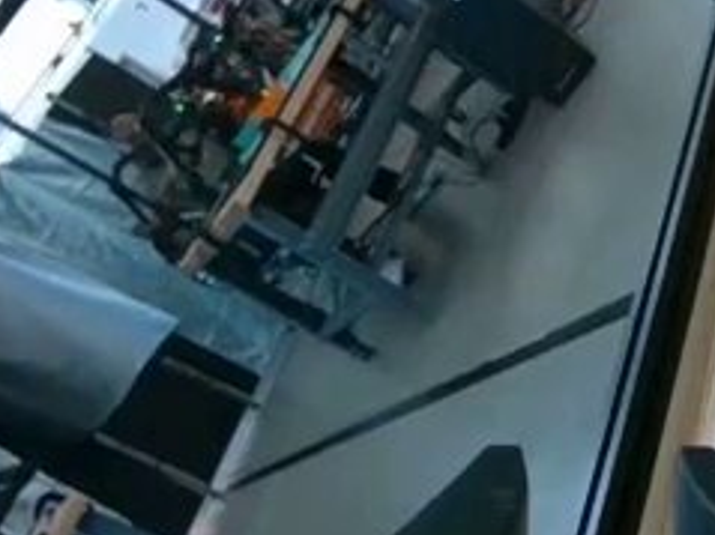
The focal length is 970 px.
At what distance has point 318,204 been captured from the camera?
3.445m

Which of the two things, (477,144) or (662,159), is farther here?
(477,144)

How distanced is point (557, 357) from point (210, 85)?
159.3cm

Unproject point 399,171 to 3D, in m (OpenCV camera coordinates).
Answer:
(0.171, -0.360, 3.730)

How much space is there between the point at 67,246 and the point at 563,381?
1877 mm

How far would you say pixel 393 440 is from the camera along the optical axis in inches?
133.73

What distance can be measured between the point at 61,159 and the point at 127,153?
277mm

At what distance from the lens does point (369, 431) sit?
3.676 m

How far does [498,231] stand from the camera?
3605 mm

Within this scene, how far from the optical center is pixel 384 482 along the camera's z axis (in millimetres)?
3271

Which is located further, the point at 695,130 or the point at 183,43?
the point at 183,43

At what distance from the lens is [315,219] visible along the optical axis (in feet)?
11.203

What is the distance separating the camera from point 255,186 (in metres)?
3.260

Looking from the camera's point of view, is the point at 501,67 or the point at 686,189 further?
the point at 501,67

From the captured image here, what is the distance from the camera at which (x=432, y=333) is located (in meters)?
3.641

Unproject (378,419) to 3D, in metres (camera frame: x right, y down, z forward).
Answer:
(0.087, 0.573, 3.650)

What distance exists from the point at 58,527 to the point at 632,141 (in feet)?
6.281

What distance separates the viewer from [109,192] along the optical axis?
3.522 metres

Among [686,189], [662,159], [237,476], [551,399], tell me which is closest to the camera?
[686,189]

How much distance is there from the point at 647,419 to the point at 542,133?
3.463m

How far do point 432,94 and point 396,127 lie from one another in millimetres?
193

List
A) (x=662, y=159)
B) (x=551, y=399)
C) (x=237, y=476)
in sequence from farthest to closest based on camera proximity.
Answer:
1. (x=237, y=476)
2. (x=662, y=159)
3. (x=551, y=399)

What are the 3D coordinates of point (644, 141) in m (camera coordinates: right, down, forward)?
(0.866, -0.381, 2.852)
